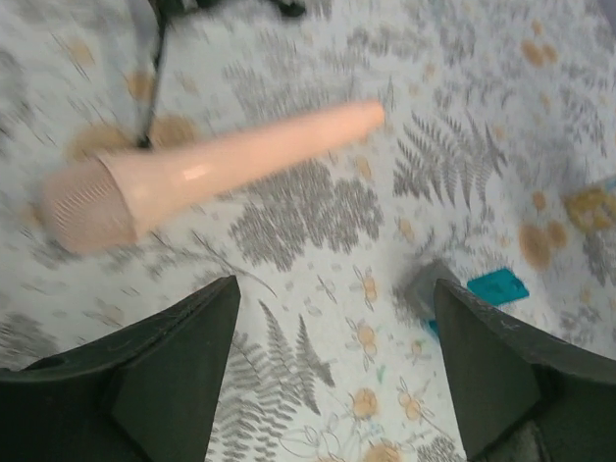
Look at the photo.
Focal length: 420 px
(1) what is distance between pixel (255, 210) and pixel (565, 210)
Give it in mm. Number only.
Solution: 342
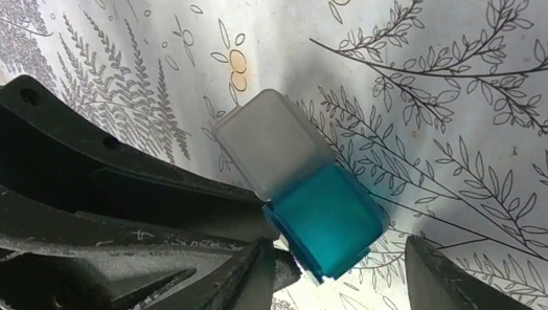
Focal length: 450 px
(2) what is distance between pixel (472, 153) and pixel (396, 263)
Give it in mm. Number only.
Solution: 54
